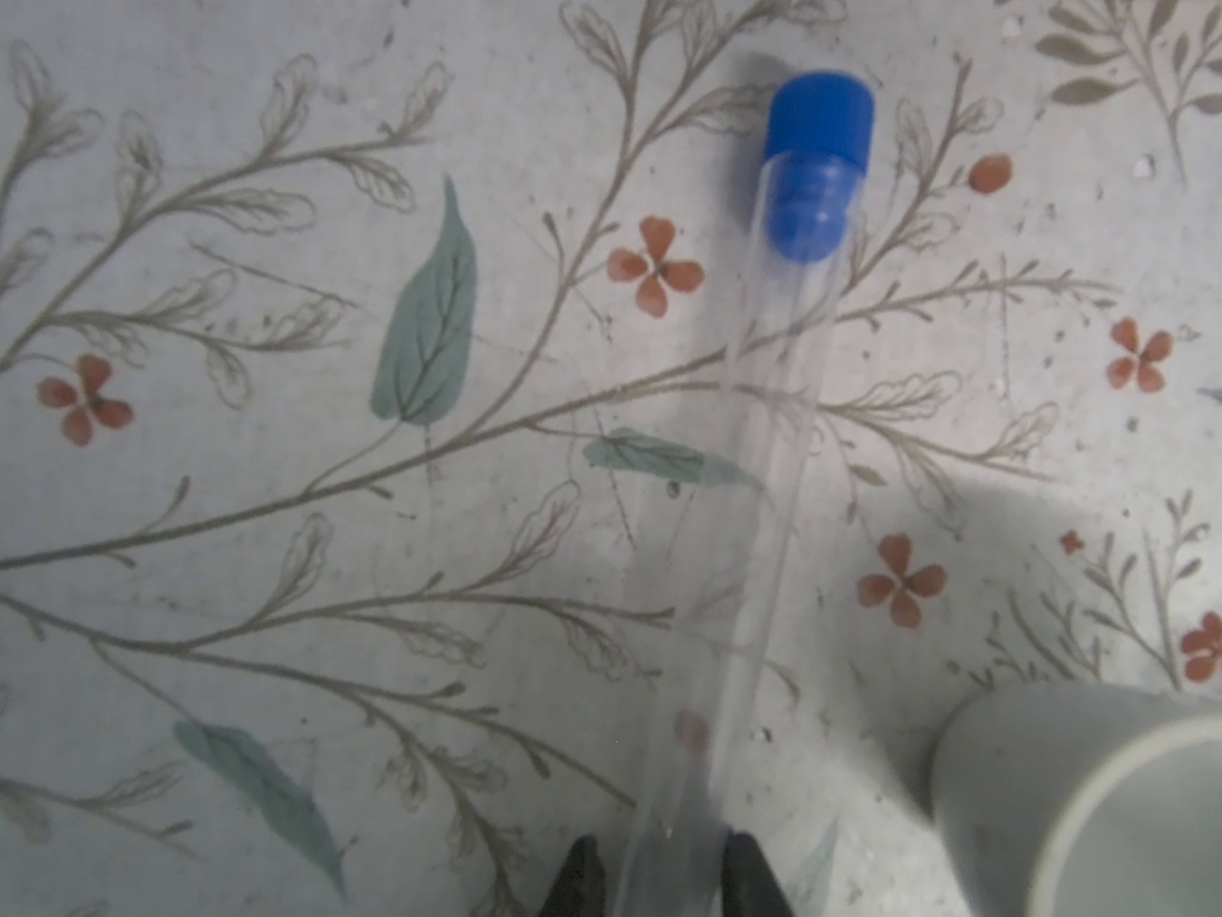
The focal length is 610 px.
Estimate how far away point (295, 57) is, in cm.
9.2
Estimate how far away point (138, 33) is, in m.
0.090
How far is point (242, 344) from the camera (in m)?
0.092
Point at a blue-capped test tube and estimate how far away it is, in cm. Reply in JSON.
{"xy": [687, 796], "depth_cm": 9.6}
